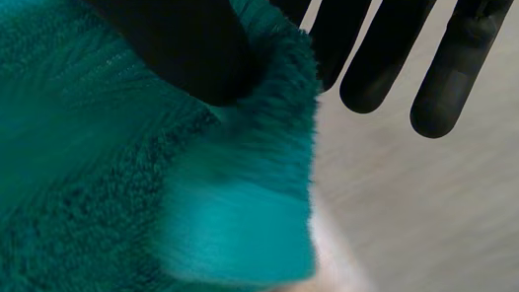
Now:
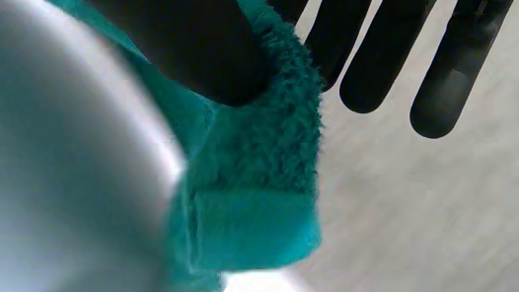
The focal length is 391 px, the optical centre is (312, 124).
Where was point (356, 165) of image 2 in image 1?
[390, 118]
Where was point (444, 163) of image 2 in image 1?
[474, 130]
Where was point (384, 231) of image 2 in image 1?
[404, 182]
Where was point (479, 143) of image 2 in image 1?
[513, 118]
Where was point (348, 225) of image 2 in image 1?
[373, 171]
